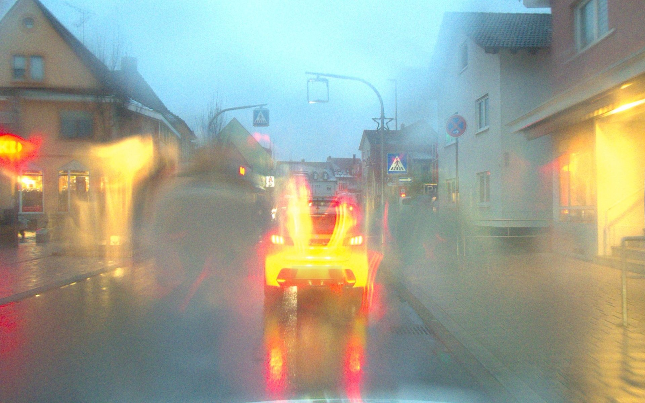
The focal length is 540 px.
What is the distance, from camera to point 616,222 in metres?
11.5

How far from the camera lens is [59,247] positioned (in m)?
17.7

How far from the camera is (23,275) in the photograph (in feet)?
37.6

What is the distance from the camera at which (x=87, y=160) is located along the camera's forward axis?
104ft

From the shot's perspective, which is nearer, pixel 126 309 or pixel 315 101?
pixel 126 309

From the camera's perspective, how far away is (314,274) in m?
8.11

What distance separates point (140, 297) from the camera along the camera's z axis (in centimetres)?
903

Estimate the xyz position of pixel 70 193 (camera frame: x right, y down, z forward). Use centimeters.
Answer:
(-1447, -24, 3050)

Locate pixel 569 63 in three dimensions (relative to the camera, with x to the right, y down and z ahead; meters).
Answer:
(6.16, -3.25, 13.79)

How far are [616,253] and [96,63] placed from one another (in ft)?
48.2

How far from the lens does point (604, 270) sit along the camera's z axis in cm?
1034

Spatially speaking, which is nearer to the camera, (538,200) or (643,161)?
(643,161)

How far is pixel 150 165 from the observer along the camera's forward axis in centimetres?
3169

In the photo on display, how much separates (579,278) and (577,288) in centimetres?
106

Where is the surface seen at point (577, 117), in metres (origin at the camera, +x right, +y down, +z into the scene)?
(5.32, -1.65, 11.55)

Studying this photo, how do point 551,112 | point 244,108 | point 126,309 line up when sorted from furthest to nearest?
point 244,108, point 551,112, point 126,309

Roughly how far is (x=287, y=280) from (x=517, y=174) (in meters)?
13.0

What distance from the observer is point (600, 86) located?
975cm

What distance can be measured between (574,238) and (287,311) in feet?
28.5

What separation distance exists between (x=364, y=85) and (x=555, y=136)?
7.48 m

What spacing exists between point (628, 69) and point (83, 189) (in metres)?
29.4

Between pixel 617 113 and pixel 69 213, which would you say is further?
pixel 69 213

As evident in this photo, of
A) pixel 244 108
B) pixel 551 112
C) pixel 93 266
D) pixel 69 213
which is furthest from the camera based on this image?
pixel 69 213
